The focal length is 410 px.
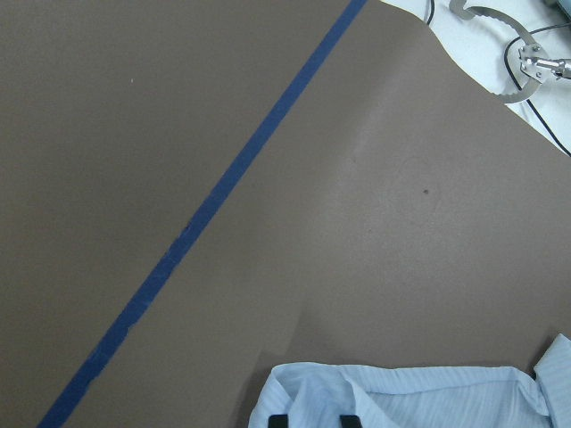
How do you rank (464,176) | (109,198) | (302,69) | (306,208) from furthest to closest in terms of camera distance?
(464,176) > (302,69) > (306,208) > (109,198)

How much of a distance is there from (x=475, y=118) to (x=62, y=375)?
0.34 meters

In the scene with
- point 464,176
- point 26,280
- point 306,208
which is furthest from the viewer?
point 464,176

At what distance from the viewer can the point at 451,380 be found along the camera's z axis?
0.908 ft

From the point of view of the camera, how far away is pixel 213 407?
22.9 cm

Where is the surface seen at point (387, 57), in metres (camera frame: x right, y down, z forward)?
(0.079, -0.124, 0.324)

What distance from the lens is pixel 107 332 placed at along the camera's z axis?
0.22 metres

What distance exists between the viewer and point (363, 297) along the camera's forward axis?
271 mm

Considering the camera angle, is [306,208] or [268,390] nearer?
[268,390]

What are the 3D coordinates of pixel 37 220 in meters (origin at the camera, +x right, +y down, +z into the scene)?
(-0.134, 0.002, 0.223)

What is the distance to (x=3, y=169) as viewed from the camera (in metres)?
0.22

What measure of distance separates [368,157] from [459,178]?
3.09 inches

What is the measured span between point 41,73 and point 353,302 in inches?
9.24

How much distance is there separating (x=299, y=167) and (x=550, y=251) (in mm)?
216

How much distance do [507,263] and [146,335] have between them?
260 millimetres

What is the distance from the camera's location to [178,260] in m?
0.24

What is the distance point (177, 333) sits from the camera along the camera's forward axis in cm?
23.2

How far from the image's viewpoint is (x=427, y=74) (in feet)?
1.09

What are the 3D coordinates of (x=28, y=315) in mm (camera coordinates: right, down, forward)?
(-132, 51, 212)

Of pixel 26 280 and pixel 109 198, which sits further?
pixel 109 198

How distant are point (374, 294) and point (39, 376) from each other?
7.71 inches

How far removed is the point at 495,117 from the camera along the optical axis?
13.58 inches

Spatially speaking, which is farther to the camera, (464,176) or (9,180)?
(464,176)
